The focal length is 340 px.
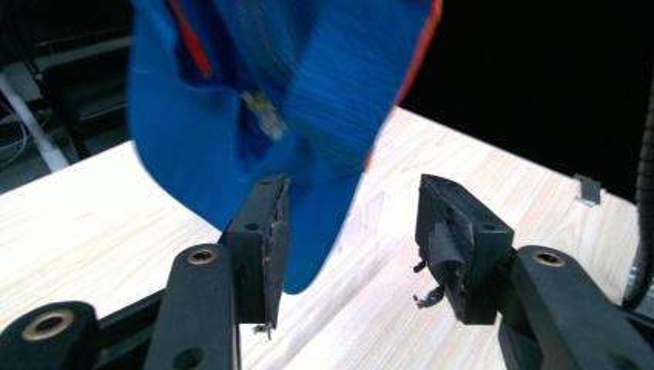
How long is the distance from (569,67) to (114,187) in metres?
0.773

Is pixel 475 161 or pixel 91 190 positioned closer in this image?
pixel 91 190

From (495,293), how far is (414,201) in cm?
34.7

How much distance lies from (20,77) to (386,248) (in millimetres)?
1564

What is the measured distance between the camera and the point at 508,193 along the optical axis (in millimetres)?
429

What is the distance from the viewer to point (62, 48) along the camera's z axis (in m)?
0.937

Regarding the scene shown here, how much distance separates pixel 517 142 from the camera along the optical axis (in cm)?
73.8

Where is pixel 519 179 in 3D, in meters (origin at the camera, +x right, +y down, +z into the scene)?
(0.258, -0.008, 0.448)

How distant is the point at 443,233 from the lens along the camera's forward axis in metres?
0.089

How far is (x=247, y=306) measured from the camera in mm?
78

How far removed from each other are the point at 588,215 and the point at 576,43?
0.364 metres

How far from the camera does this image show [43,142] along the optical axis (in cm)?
136.0

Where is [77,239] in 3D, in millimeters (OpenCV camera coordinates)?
(-273, 60, 364)

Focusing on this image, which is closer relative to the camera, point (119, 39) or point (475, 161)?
point (475, 161)

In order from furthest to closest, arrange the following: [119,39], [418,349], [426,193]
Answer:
[119,39], [418,349], [426,193]

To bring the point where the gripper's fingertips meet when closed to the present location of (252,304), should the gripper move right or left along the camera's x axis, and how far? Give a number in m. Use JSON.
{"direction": "left", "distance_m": 0.027}

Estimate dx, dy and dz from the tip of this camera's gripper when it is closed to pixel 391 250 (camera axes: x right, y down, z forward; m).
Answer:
(0.059, 0.063, 0.247)

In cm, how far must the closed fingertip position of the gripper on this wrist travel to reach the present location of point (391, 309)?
23.1

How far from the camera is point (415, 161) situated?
47.6cm

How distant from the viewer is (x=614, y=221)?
1.295ft

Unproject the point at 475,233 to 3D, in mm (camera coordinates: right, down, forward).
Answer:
(33, 11, 75)

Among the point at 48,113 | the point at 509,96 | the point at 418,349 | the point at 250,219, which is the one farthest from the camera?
the point at 48,113

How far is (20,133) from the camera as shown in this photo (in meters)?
1.478

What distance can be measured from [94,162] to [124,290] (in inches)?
9.06

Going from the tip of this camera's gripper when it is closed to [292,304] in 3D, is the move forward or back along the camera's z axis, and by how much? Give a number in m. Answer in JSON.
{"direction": "forward", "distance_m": 0.200}

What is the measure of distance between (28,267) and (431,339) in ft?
1.312

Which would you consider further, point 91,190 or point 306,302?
point 91,190
